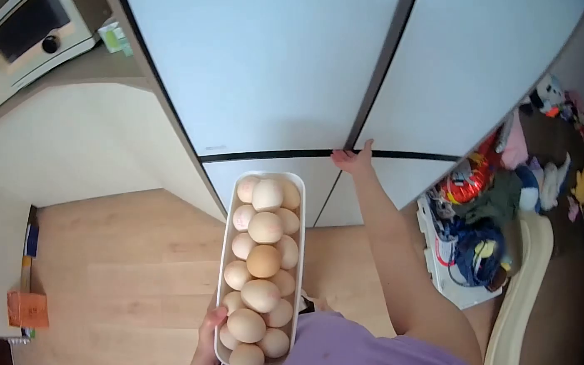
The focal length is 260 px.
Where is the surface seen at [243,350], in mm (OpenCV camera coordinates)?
(-56, 198, 253)

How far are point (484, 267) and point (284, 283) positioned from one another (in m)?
1.176

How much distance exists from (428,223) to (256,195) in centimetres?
99.8

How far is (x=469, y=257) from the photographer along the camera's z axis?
3.072ft

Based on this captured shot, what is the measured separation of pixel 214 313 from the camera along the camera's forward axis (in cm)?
27.9

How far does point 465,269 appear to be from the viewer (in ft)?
3.029

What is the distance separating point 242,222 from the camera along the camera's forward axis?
0.339 metres

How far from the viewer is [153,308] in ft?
3.807

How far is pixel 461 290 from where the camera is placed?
0.918 m

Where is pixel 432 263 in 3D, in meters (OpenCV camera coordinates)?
(0.666, 0.352, 1.028)

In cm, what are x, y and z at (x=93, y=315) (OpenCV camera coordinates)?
(-120.9, 76.1, 104.6)

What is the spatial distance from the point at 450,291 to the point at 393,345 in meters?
0.997

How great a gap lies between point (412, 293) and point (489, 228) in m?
1.028

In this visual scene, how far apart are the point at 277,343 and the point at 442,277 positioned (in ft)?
3.311

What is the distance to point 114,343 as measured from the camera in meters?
1.009

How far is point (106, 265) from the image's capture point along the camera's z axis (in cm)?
120.8

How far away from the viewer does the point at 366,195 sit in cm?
51.1
